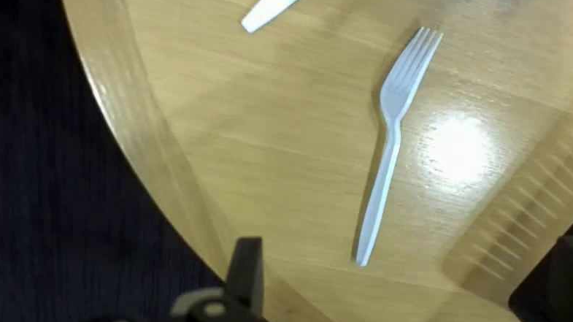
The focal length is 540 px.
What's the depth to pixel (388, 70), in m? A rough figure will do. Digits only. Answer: 0.32
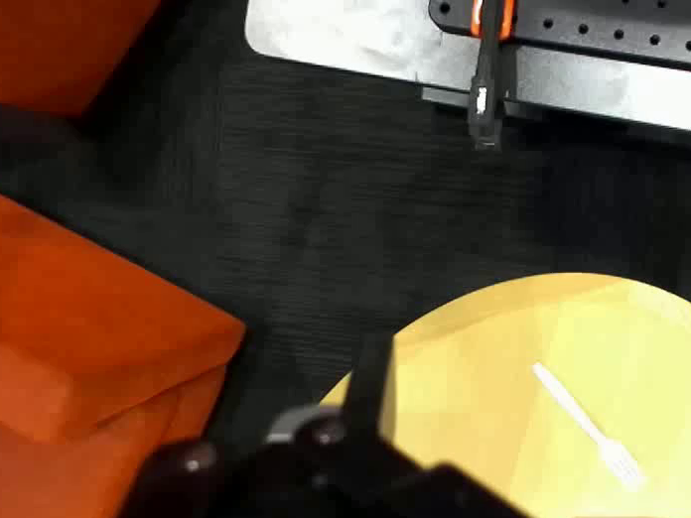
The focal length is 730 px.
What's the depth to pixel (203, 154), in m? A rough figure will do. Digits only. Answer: 1.44
